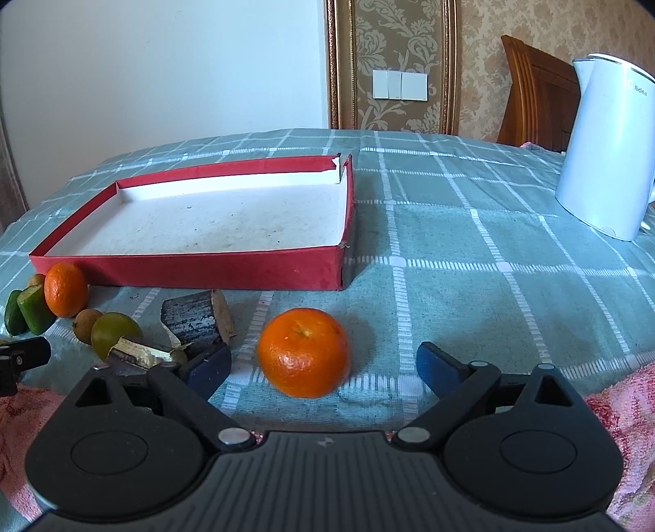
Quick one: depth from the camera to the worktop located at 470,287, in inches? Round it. 8 in.
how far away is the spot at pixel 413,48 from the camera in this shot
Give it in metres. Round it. 0.68 m.
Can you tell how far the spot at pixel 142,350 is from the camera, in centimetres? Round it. 12 cm.
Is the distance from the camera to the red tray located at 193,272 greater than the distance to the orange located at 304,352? Yep.
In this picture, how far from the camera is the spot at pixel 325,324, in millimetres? 139 mm.
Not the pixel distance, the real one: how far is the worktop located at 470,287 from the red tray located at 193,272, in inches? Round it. 8 in.
